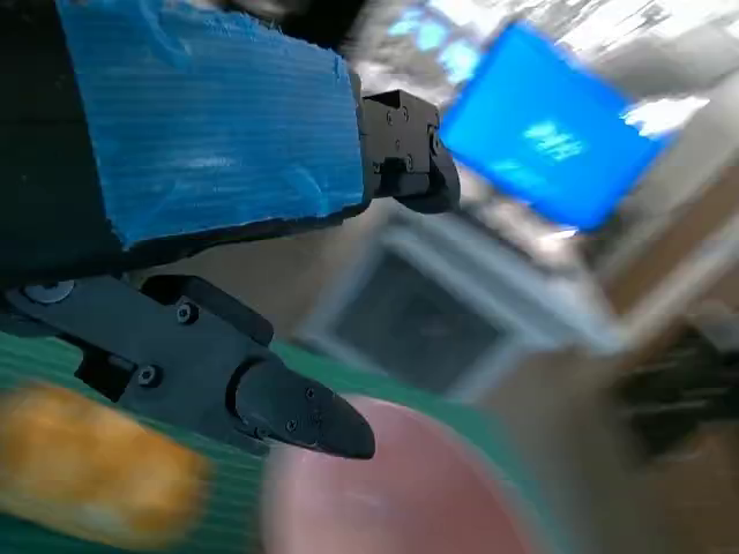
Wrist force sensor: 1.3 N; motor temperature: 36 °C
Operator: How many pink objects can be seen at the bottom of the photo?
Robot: There is one pink object.
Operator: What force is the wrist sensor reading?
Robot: The wrist force sensor reads 1.3 N.
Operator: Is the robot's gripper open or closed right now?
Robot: The gripper is open.
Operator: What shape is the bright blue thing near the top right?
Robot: Rectangular
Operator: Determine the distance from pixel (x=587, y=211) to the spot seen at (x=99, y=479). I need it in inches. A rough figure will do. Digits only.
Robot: 51
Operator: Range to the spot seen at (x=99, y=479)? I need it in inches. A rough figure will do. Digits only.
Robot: 9
